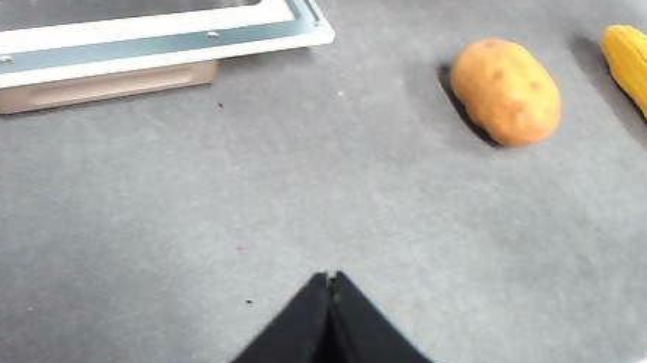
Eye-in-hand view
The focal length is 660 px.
<question>Say how far the tool tip is from the potato at (x=507, y=91). Round it. Don't use digits.</question>
<answer>thirty-seven centimetres</answer>
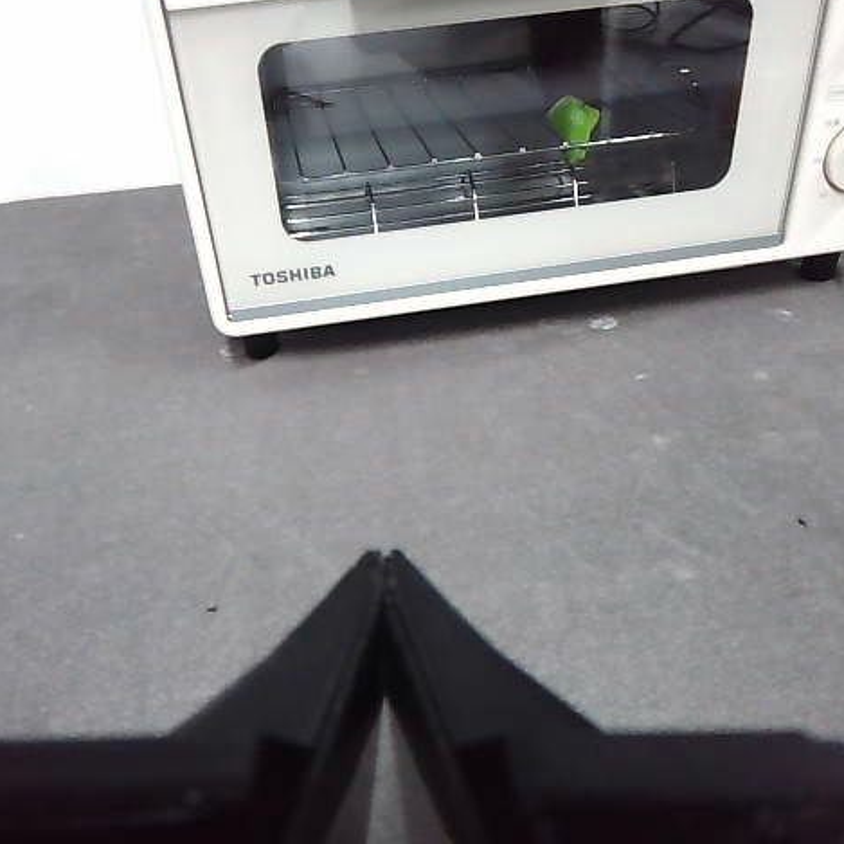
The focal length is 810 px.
<question>Say how far the tool tip is from the oven at (x=738, y=164). Round it. Don't use digits.</question>
<answer>thirty-six centimetres</answer>
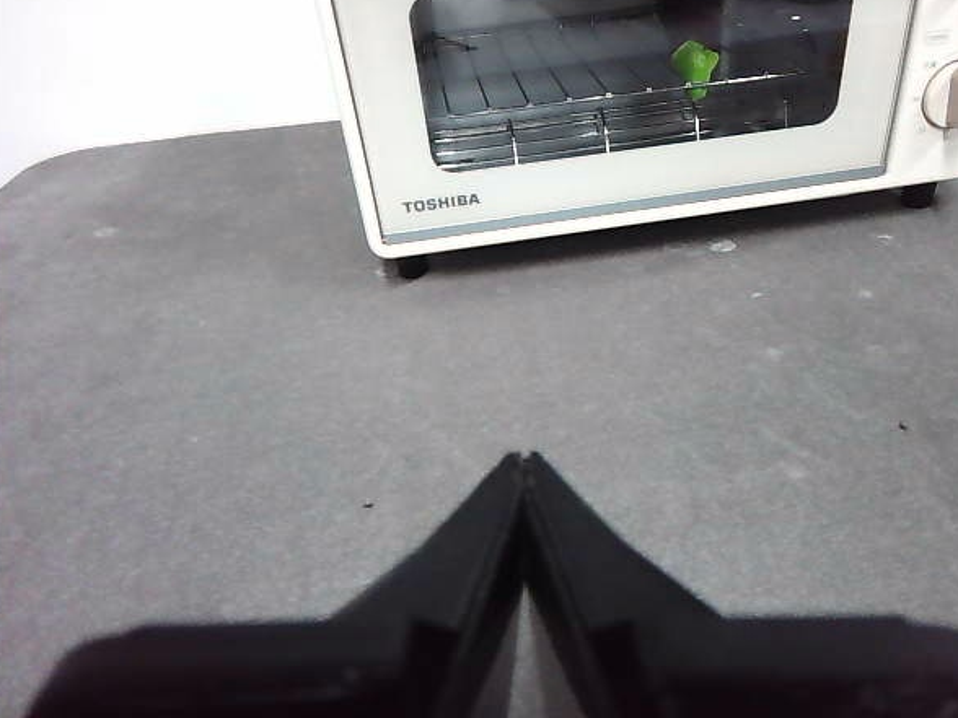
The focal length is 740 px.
<question>Say how far the tool tip is from the oven at (x=888, y=54). Round it. Don't use digits.</question>
<answer>thirty-seven centimetres</answer>
